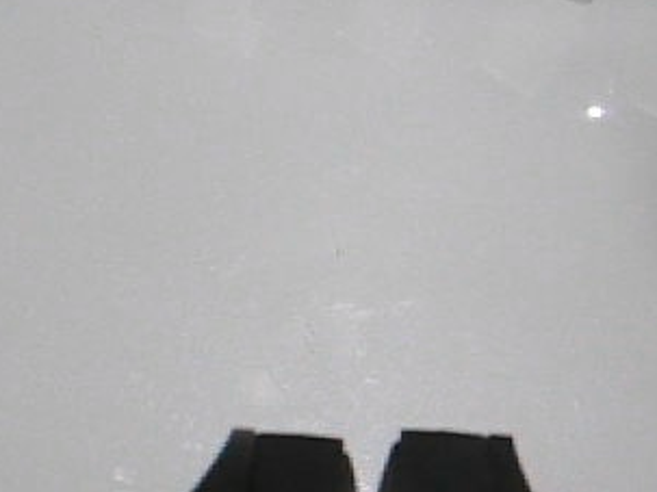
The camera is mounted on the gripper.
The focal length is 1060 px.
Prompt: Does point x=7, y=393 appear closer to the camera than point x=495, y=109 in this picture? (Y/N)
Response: Y

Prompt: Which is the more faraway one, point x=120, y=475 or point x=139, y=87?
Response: Point x=139, y=87

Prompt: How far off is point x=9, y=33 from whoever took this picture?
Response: 57.5 cm

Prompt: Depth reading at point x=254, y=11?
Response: 59.5 cm

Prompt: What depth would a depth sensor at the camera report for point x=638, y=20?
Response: 59.1 cm

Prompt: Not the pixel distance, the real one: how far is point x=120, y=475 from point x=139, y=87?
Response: 23.2 cm

